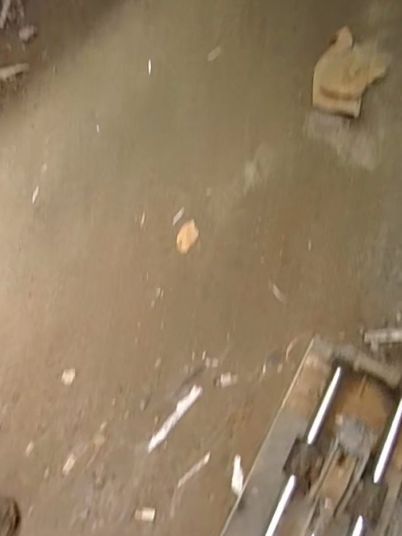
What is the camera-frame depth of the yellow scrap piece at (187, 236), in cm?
82.5
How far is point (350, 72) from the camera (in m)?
0.993
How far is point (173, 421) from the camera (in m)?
0.675
